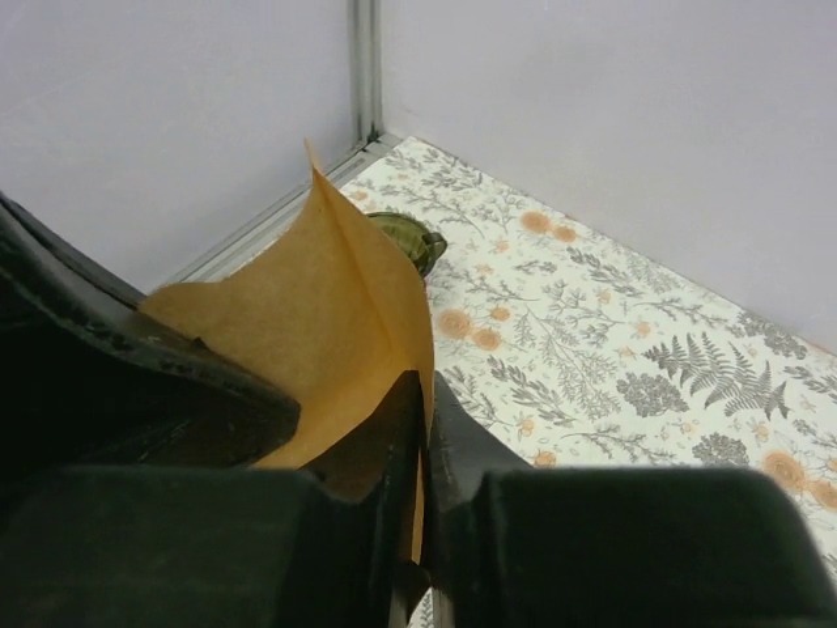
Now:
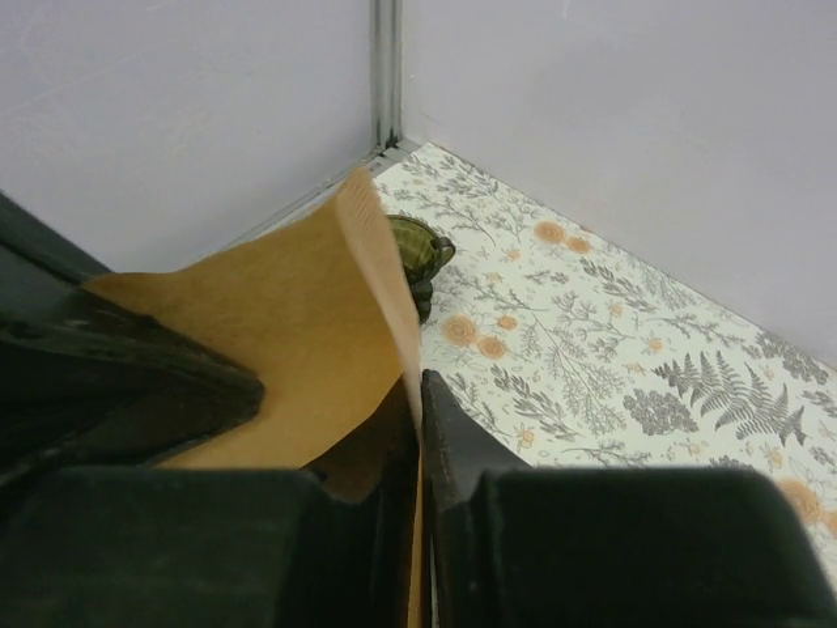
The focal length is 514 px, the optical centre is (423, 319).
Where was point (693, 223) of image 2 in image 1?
[676, 208]
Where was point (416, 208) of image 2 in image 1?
[403, 203]
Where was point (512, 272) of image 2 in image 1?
[501, 263]
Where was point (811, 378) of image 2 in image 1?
[791, 354]
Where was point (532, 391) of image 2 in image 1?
[529, 380]
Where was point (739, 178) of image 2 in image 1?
[719, 164]
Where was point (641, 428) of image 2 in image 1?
[635, 410]
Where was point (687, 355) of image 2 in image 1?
[674, 337]
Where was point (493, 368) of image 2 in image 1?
[489, 359]
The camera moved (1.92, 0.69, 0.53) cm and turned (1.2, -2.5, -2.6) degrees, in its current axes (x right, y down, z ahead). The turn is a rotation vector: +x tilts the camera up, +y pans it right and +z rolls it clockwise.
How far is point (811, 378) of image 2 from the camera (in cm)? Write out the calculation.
Same point in image 1: (791, 354)
Lens distortion: small
With the camera's turn undone = (791, 354) rotated by (-1.2, 2.5, 2.6) degrees = (825, 384)
Disparity in x = 825 - 811 = 14 px
Pixels from centre = 825 - 423 = 402 px
Depth = (focal length * move right - pixels from centre * move ahead) / disparity = (514 * 1.92 - 402 * 0.53) / 14 = (986.88 - 213.06) / 14 = 773.82 / 14 = 55.3 cm
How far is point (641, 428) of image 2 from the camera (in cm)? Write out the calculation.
Same point in image 1: (635, 410)
Lens distortion: small
With the camera's turn undone = (635, 410) rotated by (-1.2, 2.5, 2.6) degrees = (658, 433)
Disparity in x = 658 - 641 = 17 px
Pixels from centre = 658 - 423 = 235 px
Depth = (focal length * move right - pixels from centre * move ahead) / disparity = (514 * 1.92 - 235 * 0.53) / 17 = (986.88 - 124.55) / 17 = 862.33 / 17 = 50.7 cm
